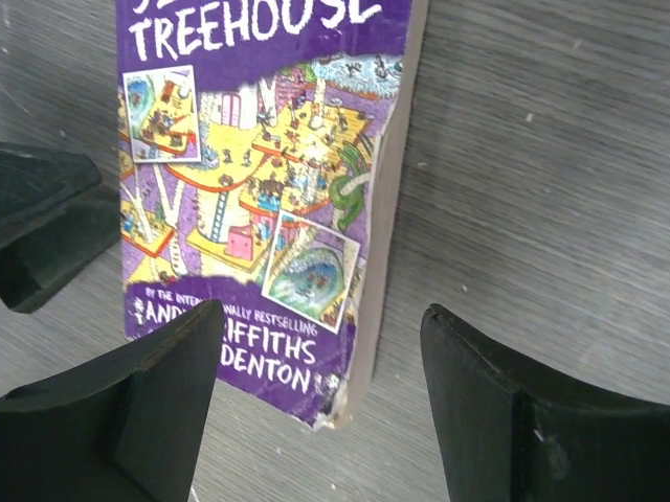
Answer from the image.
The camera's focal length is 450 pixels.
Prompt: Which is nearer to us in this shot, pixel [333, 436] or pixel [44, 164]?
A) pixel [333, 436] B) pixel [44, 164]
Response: B) pixel [44, 164]

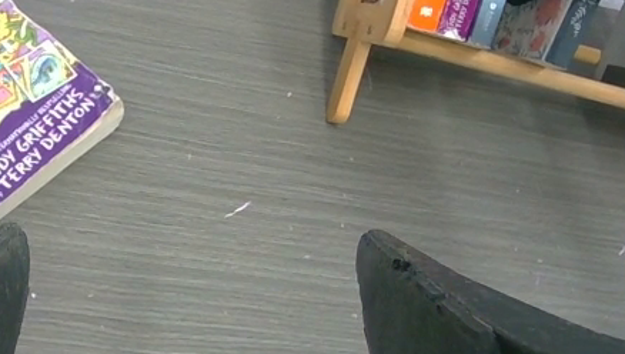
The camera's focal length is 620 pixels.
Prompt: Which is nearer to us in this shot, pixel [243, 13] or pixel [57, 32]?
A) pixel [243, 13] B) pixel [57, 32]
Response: B) pixel [57, 32]

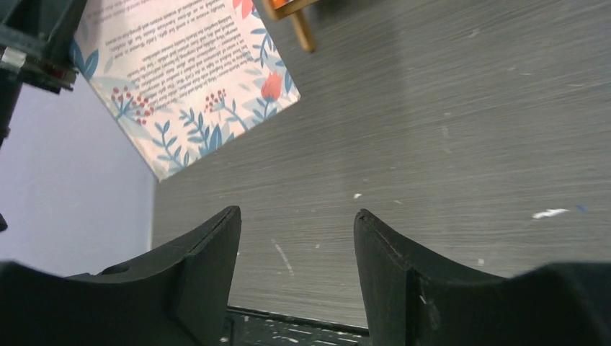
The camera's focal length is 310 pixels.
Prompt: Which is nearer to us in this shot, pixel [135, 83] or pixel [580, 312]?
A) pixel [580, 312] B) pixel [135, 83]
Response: A) pixel [580, 312]

